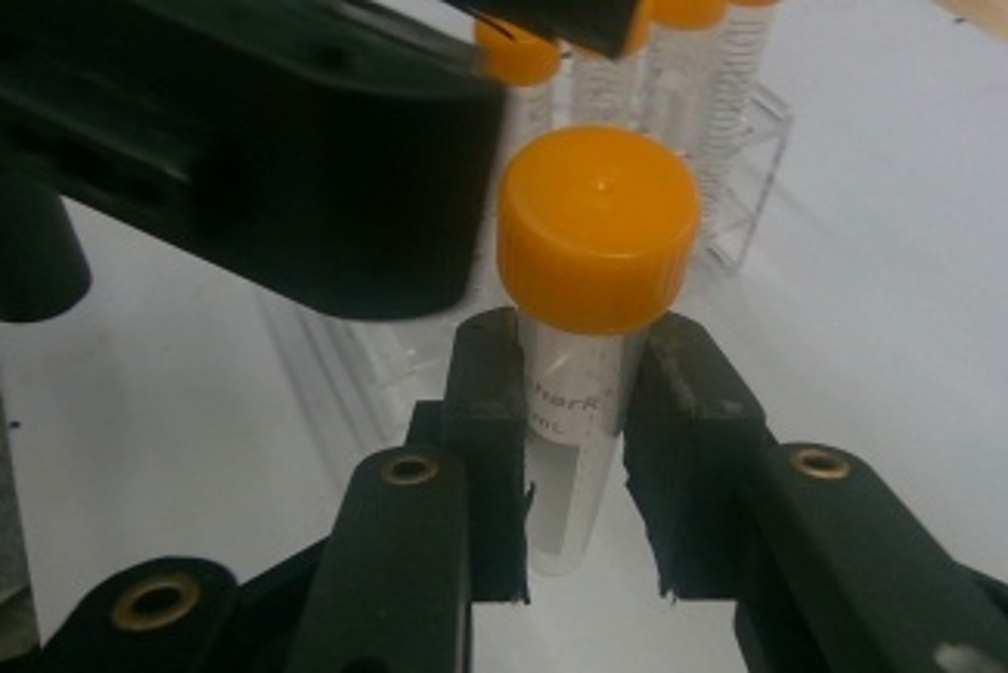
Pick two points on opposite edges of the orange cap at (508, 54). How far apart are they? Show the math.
True span ≈ 1.9 cm
Edge pixels: (475, 40), (552, 73)
Span in the image = √((552 - 475)² + (73 - 40)²) = 84 px
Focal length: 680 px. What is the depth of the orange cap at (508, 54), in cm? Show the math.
Depth = focal length · true span / span in the image = 680 · 1.9 / 84 = 15.4 cm
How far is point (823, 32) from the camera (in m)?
0.36
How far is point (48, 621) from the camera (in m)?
0.20
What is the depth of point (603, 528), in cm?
21.2
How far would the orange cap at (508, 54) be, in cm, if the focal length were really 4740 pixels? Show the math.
Depth = focal length · true span / span in the image = 4740 · 1.9 / 84 = 107.2 cm
